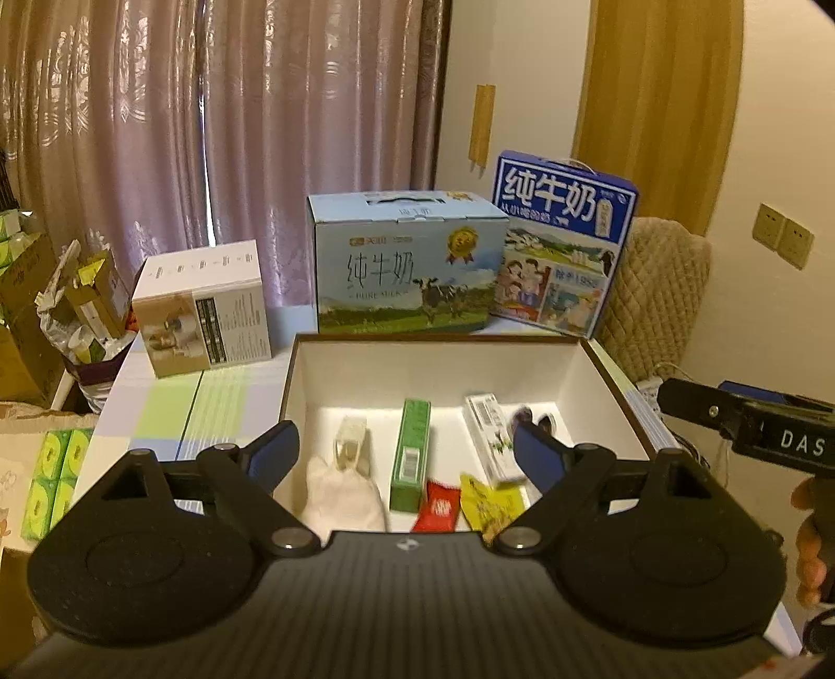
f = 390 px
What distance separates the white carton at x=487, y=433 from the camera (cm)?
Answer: Around 43.4 cm
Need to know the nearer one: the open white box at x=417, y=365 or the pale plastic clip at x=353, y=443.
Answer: The pale plastic clip
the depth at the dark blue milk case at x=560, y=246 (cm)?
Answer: Around 58.0 cm
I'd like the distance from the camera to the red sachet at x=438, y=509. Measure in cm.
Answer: Around 35.5 cm
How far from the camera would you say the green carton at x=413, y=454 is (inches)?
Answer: Around 14.5 in
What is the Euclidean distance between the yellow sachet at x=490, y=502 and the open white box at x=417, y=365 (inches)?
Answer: Around 6.9 in
